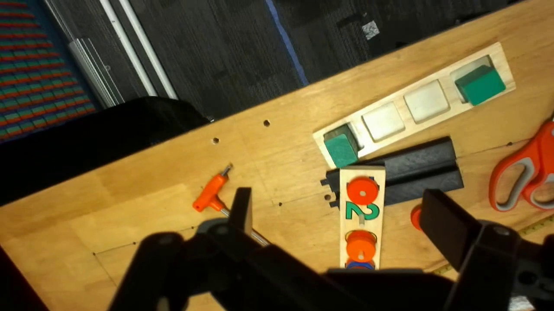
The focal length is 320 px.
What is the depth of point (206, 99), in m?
1.409
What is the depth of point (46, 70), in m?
1.229
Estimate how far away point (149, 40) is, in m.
1.363
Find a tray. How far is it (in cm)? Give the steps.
Location: (383, 122)
Edge pixels: (405, 87), (425, 128)
Span in the image = √((425 - 405)² + (128 - 87)²) = 46 px
Physical span ≈ 5.3 cm
Distance = focal length × physical span / span in the image = 320 × 5.3 / 46 = 36.9 cm
